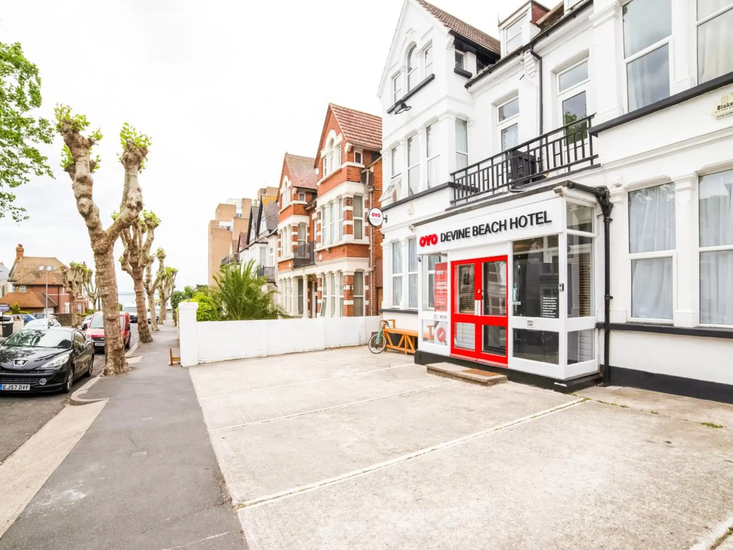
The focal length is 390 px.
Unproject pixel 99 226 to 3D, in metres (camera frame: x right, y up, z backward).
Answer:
(-7.75, 1.38, -11.28)

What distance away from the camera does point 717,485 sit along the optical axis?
348 cm

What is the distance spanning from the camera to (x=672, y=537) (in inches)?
109

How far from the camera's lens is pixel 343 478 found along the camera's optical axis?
3.90 m

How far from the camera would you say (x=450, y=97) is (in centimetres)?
1166

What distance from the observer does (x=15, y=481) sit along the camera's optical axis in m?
4.21

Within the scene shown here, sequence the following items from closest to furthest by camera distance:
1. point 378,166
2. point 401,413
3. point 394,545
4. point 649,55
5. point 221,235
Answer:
point 394,545 < point 401,413 < point 649,55 < point 378,166 < point 221,235

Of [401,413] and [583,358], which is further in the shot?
[583,358]

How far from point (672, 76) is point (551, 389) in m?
5.65

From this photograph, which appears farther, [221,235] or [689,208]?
[221,235]

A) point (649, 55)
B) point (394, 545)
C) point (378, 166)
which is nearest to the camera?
point (394, 545)

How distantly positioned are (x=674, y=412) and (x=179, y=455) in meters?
6.81

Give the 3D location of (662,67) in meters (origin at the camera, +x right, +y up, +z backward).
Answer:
(5.13, 3.59, -7.10)

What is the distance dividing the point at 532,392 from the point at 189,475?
18.7ft

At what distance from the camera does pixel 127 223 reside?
1155 centimetres

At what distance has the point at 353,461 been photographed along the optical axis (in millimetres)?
4303

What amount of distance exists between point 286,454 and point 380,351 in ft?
28.5

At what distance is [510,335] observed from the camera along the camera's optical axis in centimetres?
798

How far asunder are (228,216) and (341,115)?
51.8m

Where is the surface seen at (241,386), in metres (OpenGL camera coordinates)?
(-2.88, -2.57, -8.76)

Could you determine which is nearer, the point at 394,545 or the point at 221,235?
the point at 394,545

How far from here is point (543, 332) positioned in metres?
7.48

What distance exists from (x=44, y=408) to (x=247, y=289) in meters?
7.73
